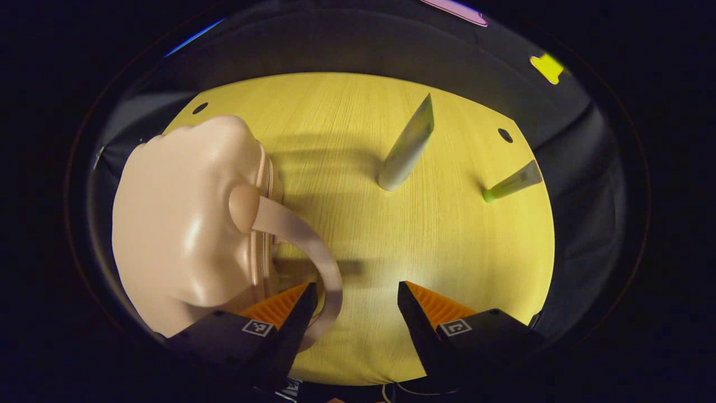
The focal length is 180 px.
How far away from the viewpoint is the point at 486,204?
24.8 centimetres

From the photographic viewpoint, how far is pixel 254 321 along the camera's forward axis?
6.0cm

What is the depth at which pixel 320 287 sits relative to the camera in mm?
186

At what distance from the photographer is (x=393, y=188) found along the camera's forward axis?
8.89 inches

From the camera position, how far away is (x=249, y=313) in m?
0.070

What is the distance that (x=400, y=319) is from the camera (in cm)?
18.4

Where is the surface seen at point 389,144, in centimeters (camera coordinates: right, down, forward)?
(4.9, -10.5, 25.9)

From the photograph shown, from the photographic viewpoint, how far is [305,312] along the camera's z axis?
97mm

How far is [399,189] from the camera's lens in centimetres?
23.7

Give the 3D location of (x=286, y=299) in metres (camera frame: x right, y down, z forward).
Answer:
(-0.048, 0.073, 0.098)
